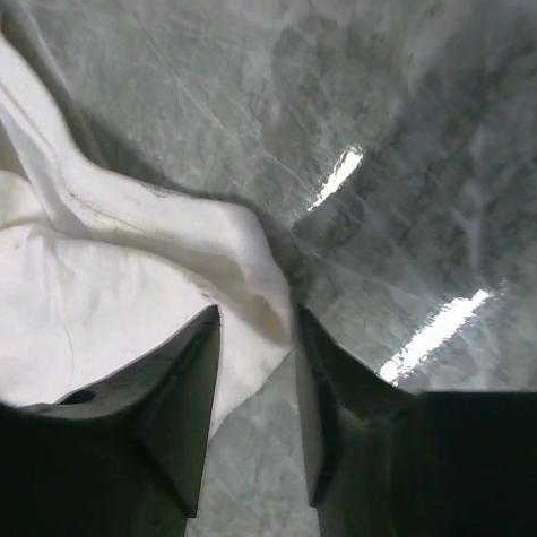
With respect to the gripper, is the cloth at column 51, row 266 located on the left or on the right?

Left.

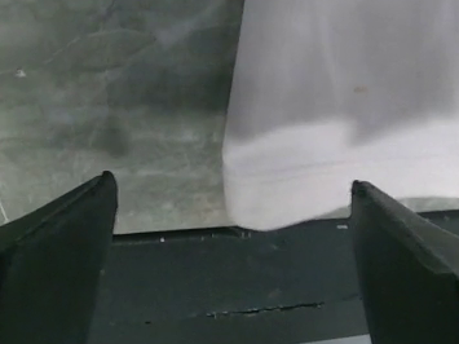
With respect to the gripper, is the large cream cloth t-shirt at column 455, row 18 located on the left or on the right?

Right.

